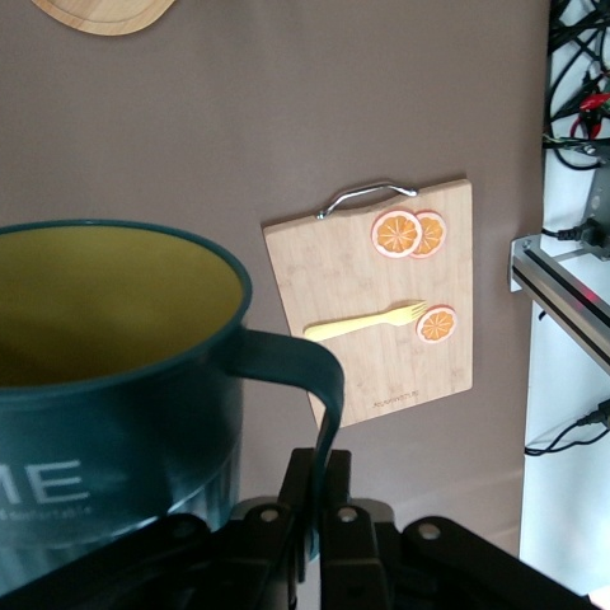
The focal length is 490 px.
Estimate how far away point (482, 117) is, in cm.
52.8
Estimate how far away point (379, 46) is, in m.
0.47
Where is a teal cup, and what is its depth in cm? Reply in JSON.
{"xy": [99, 350], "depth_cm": 15.6}
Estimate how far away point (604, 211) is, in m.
0.61
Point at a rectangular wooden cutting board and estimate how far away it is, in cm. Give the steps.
Pixel: (331, 272)
Endpoints: (289, 330), (472, 281)
Size in pixels = √((472 - 289)² + (330 - 281)²) = 189 px
Physical size ≈ 23.9 cm
Distance = focal length × physical size / size in pixels = 490 × 23.9 / 189 = 62.0 cm
